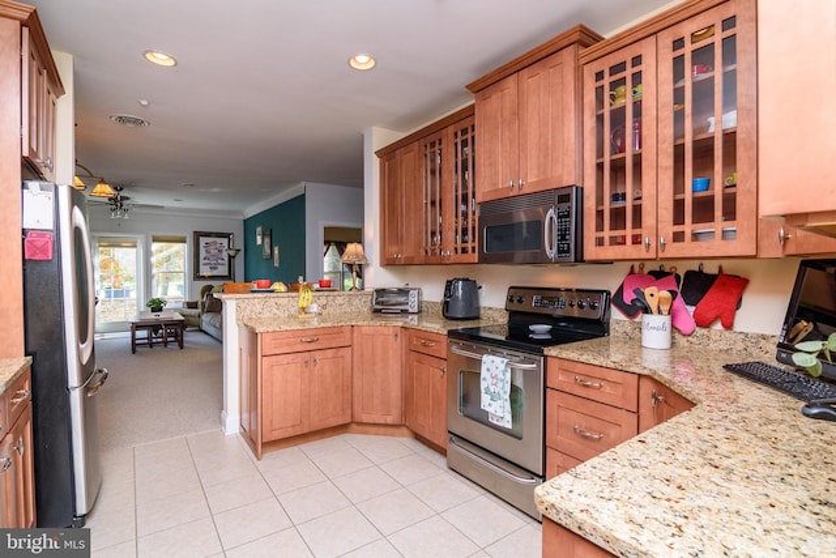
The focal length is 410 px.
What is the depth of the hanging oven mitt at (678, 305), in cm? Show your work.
Edge pixels: (663, 276), (688, 335)
Real size ≈ 32.8 cm
Apparent size = √((688 − 663)² + (335 − 276)²) = 64 px
Distance = focal length × real size ÷ apparent size = 410 × 32.8 ÷ 64 = 210.1 cm
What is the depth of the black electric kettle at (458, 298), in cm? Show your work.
Edge pixels: (460, 277), (460, 320)
Real size ≈ 32.9 cm
Apparent size = 320 − 277 = 43 px
Distance = focal length × real size ÷ apparent size = 410 × 32.9 ÷ 43 = 313.7 cm
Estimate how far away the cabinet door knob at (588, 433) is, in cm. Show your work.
Edge pixels: (572, 428), (603, 437)
Real size ≈ 14.4 cm
Apparent size = √((603 − 572)² + (437 − 428)²) = 32 px
Distance = focal length × real size ÷ apparent size = 410 × 14.4 ÷ 32 = 184.5 cm
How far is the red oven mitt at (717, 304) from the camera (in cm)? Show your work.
Edge pixels: (726, 273), (706, 328)
Real size ≈ 27.4 cm
Apparent size = √((726 − 706)² + (328 − 273)²) = 59 px
Distance = focal length × real size ÷ apparent size = 410 × 27.4 ÷ 59 = 190.4 cm
